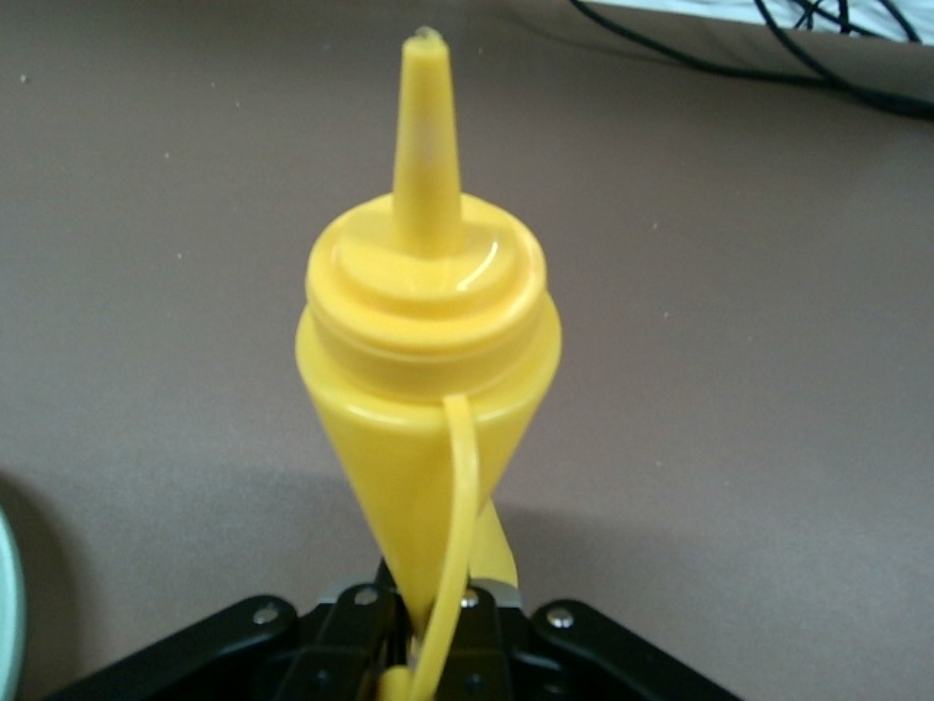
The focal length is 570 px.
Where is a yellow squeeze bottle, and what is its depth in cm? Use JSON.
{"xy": [429, 336], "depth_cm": 9.1}
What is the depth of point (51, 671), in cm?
19.3
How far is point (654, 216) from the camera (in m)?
0.293
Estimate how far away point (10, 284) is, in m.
0.264
